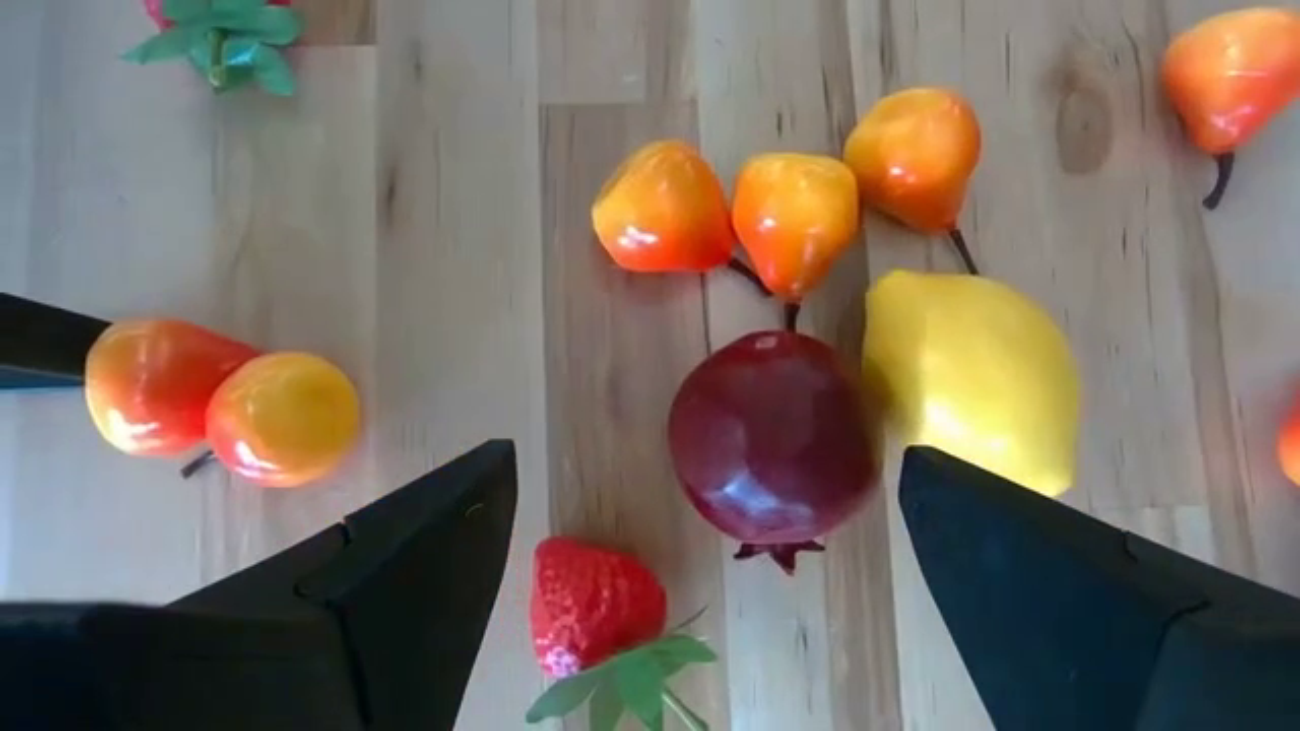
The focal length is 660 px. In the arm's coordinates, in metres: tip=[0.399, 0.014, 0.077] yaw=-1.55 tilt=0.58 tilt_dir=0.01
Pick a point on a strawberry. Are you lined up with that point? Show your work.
Strawberry: at (594, 608)
Going straight down, the gripper lands at: (702, 492)
Error right in the image ≈ -0.022 m
Error up in the image ≈ -0.024 m
Image right, in the arm's axes = (cos(yaw), sin(yaw)) = (cos(-1.55), sin(-1.55)) = (0.021, -1.000)
Image up, in the arm's axes = (-sin(yaw), cos(yaw)) = (1.000, 0.021)
Move = error right · image right + error up · image up = -0.022 · (0.021, -1.000) + (-0.024) · (1.000, 0.021) = (-0.024, 0.021) m
Target = tip + move = (0.399, 0.014) + (-0.024, 0.021) = (0.375, 0.035) m
Distance to move = √((-0.024)² + 0.021²) = 0.032 m
Lined up (within 0.02 m)? 0.032 ≥ 0.02, so no
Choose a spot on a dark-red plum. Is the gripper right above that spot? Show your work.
Dark-red plum: at (772, 441)
Going straight down, the gripper lands at: (702, 492)
Error right in the image ≈ 0.013 m
Error up in the image ≈ 0.010 m
Image right, in the arm's axes = (cos(yaw), sin(yaw)) = (cos(-1.55), sin(-1.55)) = (0.021, -1.000)
Image up, in the arm's axes = (-sin(yaw), cos(yaw)) = (1.000, 0.021)
Move = error right · image right + error up · image up = 0.013 · (0.021, -1.000) + 0.010 · (1.000, 0.021) = (0.010, -0.013) m
Target = tip + move = (0.399, 0.014) + (0.010, -0.013) = (0.409, 0.001) m
Distance to move = √(0.010² + (-0.013)²) = 0.016 m
Lined up (within 0.02 m)? 0.016 < 0.02, so yes
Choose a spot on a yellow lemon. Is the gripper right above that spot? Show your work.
Yellow lemon: at (973, 376)
Going straight down, the gripper lands at: (702, 492)
Error right in the image ≈ 0.058 m
Error up in the image ≈ 0.025 m
Image right, in the arm's axes = (cos(yaw), sin(yaw)) = (cos(-1.55), sin(-1.55)) = (0.021, -1.000)
Image up, in the arm's axes = (-sin(yaw), cos(yaw)) = (1.000, 0.021)
Move = error right · image right + error up · image up = 0.058 · (0.021, -1.000) + 0.025 · (1.000, 0.021) = (0.026, -0.057) m
Target = tip + move = (0.399, 0.014) + (0.026, -0.057) = (0.425, -0.043) m
Distance to move = √(0.026² + (-0.057)²) = 0.063 m
Lined up (within 0.02 m)? 0.063 ≥ 0.02, so no
